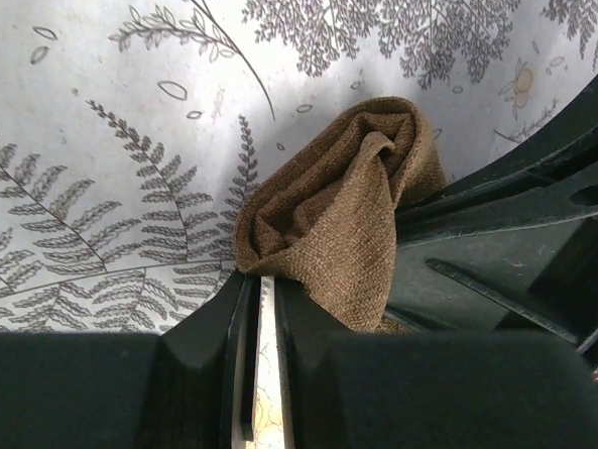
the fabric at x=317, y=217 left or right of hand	right
